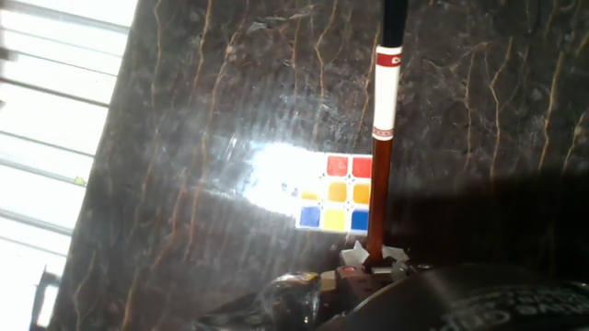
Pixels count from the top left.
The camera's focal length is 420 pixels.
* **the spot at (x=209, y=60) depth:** 363 millimetres
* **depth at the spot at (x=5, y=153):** 374 millimetres
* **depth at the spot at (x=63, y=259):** 363 millimetres
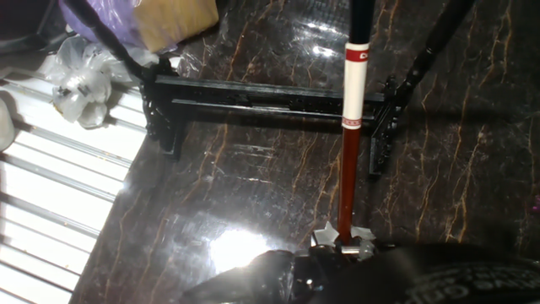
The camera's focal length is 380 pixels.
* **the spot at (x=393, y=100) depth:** 342 millimetres
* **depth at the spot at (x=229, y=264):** 434 millimetres
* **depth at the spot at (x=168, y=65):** 427 millimetres
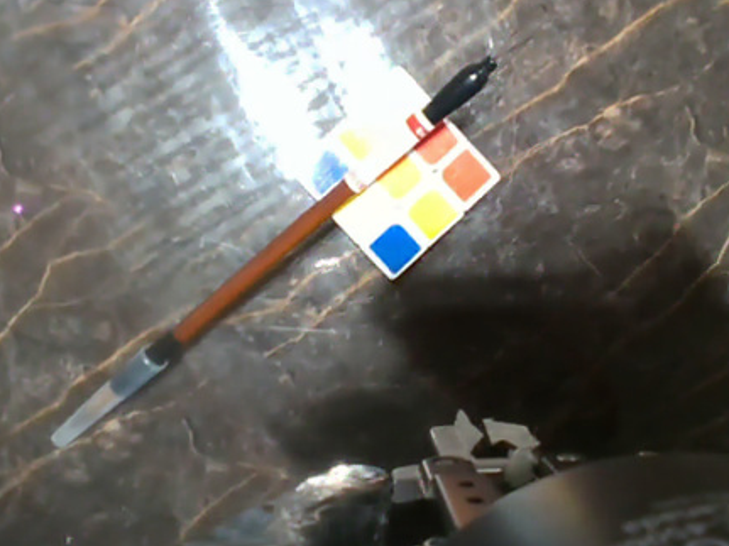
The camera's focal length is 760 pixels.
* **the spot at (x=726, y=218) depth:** 331 millimetres
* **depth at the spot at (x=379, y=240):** 283 millimetres
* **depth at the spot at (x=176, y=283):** 329 millimetres
